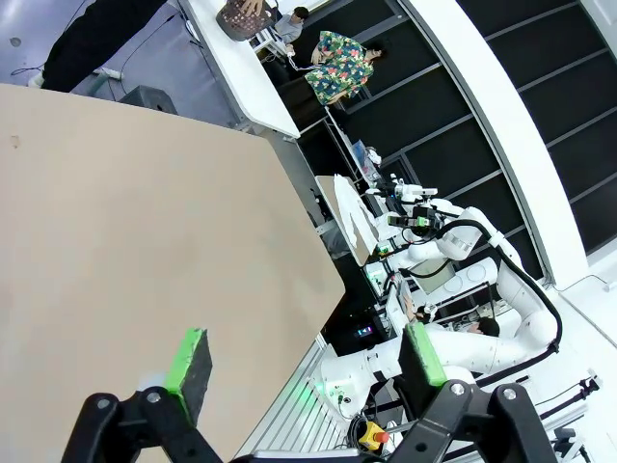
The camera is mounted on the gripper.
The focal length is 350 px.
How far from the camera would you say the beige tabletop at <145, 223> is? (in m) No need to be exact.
0.49 meters
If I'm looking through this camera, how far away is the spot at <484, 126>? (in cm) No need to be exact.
407 centimeters
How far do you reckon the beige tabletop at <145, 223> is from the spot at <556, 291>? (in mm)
5187 millimeters
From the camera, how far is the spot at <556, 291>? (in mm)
4005 millimeters
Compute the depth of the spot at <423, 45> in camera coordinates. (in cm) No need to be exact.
405 centimeters
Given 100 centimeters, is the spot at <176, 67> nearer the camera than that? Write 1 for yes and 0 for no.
0
